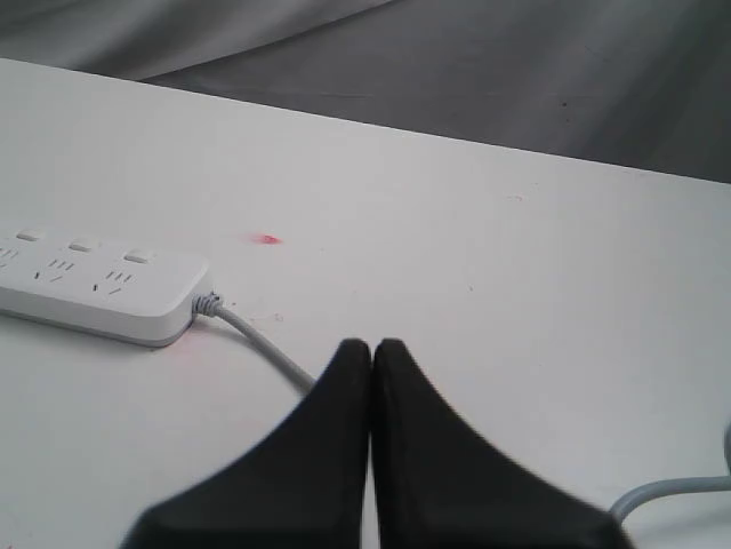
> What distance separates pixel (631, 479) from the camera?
about 12.4 inches
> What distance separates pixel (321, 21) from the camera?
about 45.6 inches
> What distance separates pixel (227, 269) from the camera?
about 17.3 inches
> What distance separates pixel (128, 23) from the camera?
about 48.8 inches
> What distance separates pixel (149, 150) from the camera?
about 23.7 inches
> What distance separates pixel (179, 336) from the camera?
about 14.6 inches
